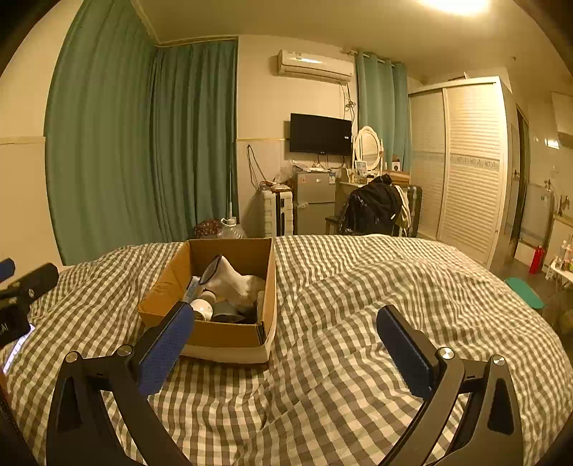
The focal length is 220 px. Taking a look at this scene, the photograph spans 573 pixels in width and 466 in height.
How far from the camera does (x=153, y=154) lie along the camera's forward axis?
1.89 meters

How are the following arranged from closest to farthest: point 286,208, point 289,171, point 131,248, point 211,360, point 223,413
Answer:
point 223,413
point 211,360
point 131,248
point 286,208
point 289,171

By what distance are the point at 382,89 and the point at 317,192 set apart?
1796mm

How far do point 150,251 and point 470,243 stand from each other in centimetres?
270.4

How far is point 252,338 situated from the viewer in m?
0.25

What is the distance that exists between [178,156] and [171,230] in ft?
2.72

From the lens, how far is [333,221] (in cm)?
172.2

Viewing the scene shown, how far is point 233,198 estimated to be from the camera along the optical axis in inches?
92.01

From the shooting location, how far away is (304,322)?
14.04 inches

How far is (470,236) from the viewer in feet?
5.83

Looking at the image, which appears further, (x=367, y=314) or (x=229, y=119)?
(x=229, y=119)

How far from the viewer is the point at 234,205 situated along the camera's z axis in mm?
2362

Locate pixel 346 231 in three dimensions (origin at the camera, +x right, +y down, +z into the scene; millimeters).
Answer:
(430, -59, 1513)

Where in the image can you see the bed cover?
(394,304)

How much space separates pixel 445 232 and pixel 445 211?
259 millimetres

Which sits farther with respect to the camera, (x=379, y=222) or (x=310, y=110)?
(x=310, y=110)

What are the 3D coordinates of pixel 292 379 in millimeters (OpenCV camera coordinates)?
(9, 171, 233)

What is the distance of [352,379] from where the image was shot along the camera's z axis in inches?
7.22
